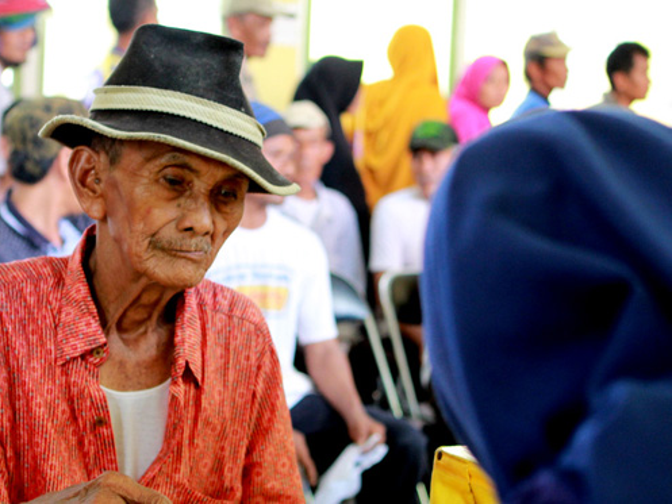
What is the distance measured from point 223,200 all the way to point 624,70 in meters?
4.59

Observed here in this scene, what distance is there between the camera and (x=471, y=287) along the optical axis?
686 millimetres

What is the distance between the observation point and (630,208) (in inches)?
26.8

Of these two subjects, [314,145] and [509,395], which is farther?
[314,145]

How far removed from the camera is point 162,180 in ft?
5.19

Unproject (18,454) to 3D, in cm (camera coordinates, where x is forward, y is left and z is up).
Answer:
(147, 46, -30)

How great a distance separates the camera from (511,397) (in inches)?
26.3

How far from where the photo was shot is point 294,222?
3241 millimetres

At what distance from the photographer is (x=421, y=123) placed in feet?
15.8

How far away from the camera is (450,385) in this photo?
74 centimetres

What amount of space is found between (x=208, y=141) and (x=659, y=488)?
41.8 inches

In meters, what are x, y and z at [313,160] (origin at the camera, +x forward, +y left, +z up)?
(4.45, 0.10, 0.40)

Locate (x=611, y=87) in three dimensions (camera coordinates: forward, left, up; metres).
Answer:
(5.86, -1.60, 0.96)

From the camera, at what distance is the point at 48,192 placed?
295 centimetres

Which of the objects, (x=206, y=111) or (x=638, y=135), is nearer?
(x=638, y=135)

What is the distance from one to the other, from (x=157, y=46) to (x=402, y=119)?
3.87m

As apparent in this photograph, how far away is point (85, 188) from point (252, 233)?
54.9 inches

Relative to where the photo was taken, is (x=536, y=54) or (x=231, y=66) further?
(x=536, y=54)

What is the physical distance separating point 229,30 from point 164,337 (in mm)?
3635

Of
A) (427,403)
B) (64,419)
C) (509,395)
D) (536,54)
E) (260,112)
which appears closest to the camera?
(509,395)

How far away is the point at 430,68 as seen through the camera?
559cm

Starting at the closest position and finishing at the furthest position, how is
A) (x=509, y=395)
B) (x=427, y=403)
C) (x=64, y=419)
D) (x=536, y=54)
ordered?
1. (x=509, y=395)
2. (x=64, y=419)
3. (x=427, y=403)
4. (x=536, y=54)

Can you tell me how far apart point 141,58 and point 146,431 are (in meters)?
0.58
